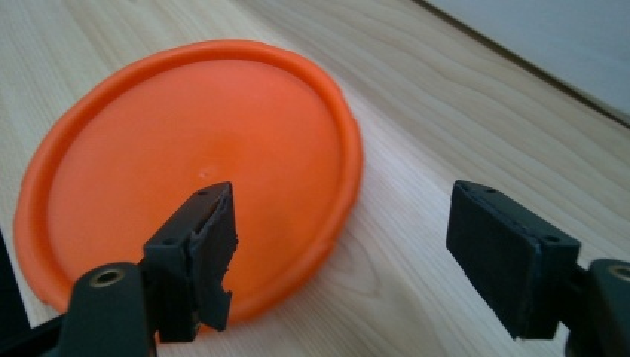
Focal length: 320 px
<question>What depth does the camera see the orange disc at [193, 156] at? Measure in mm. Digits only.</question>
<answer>161</answer>
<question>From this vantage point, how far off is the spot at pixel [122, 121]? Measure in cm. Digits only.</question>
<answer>17.0</answer>
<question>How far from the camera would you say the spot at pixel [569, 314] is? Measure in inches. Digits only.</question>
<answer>2.5</answer>
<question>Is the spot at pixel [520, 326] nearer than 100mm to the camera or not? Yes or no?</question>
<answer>Yes.</answer>
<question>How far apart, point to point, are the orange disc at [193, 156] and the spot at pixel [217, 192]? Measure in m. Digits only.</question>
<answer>0.083</answer>
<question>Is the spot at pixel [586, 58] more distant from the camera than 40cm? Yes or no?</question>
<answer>No.</answer>
